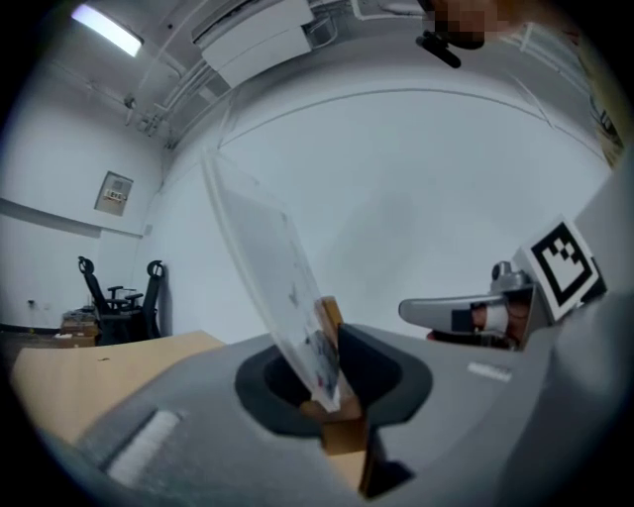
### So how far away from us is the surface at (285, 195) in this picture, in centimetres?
63.4

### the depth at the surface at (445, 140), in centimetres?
44.6

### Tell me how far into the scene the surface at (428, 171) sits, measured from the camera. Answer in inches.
18.0

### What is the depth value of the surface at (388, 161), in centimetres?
51.1

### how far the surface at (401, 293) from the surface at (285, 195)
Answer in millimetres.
599

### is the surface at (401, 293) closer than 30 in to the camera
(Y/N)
Y

